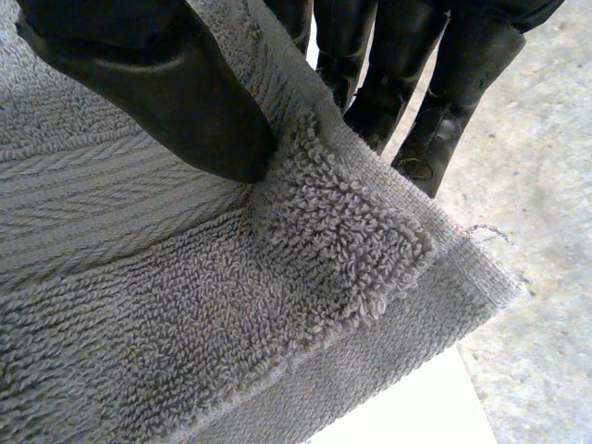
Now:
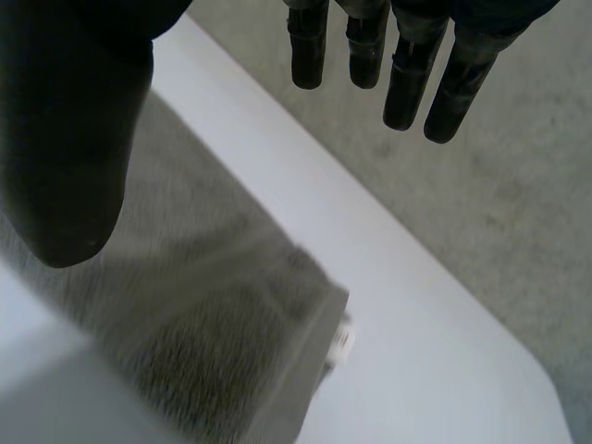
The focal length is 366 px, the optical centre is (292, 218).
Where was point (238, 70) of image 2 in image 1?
out of view
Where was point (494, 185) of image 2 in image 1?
[547, 238]
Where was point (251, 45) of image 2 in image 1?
out of view
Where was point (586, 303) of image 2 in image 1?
out of view
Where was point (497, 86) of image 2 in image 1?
out of view
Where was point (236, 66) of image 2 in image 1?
out of view
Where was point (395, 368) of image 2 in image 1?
[328, 431]
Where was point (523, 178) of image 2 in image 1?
[590, 245]
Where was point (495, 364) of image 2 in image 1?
out of view
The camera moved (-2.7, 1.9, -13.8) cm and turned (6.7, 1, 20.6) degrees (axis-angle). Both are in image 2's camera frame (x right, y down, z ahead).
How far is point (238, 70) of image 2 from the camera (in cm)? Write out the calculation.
Match in image 1: out of view, so can't triangulate
Estimated depth ≈ 66.6 cm
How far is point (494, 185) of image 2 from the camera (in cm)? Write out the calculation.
Match in image 1: (547, 238)
Lens distortion: small
With the camera's turn undone = (547, 238) rotated by (-6.7, -1, -20.6) degrees = (536, 191)
Shift in x = 536 − 494 = 42 px
Pixels from centre = 536 − 292 = 244 px
Depth = (focal length × move right − pixels from centre × move ahead) ÷ shift = (366 × (-2.7) − 244 × (-13.8)) ÷ 42 = (-988.2 − (-3367.2)) ÷ 42 = 2379 ÷ 42 = 56.6 cm
